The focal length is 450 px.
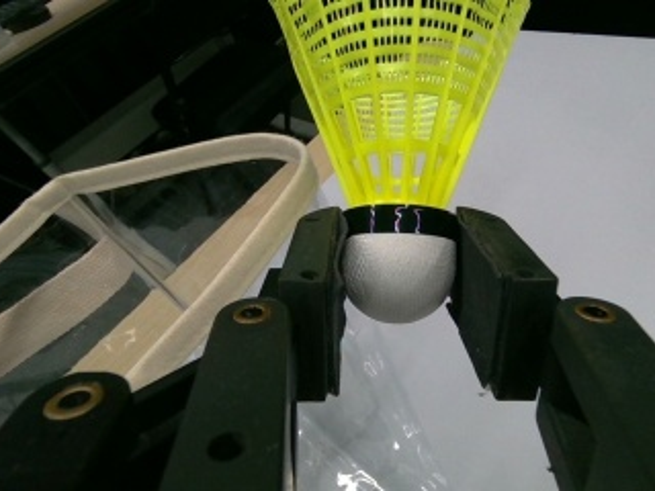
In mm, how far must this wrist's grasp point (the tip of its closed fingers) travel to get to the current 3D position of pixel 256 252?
51

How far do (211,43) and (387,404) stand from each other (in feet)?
4.915

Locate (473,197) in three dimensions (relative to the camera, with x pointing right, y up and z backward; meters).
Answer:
(0.129, 0.042, -0.381)

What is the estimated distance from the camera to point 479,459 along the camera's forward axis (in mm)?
252

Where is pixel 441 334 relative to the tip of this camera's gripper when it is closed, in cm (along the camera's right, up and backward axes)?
(6.1, -6.2, -20.1)

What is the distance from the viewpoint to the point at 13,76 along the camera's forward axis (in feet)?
2.796

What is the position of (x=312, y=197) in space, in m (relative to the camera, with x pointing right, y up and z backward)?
(-0.005, 0.016, -0.153)

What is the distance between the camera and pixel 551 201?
349 mm

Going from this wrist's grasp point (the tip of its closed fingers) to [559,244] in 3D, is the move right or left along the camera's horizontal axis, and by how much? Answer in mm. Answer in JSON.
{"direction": "right", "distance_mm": 156}

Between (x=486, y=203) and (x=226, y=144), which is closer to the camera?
(x=226, y=144)

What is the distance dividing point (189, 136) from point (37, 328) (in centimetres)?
107.0

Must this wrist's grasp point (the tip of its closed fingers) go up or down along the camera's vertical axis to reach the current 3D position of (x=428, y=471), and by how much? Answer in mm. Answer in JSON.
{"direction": "down", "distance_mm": 132}

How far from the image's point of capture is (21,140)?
133.5 centimetres

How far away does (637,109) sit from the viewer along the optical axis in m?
0.378

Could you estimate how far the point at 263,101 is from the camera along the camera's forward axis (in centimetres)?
120.6

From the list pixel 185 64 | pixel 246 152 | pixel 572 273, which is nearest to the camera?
pixel 246 152

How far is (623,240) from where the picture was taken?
11.99 inches

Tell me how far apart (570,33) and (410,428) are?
1.562ft

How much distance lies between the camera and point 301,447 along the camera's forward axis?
0.972 ft

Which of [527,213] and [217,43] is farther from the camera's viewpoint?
[217,43]

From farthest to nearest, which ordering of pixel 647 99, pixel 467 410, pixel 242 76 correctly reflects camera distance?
1. pixel 242 76
2. pixel 647 99
3. pixel 467 410

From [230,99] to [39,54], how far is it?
428 millimetres

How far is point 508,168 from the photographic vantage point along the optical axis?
0.388 metres

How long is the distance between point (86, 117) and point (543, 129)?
135.9 centimetres

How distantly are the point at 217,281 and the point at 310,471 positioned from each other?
201mm

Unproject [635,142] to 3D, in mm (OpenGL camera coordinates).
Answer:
(264, 89, -356)

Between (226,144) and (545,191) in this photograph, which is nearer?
(226,144)
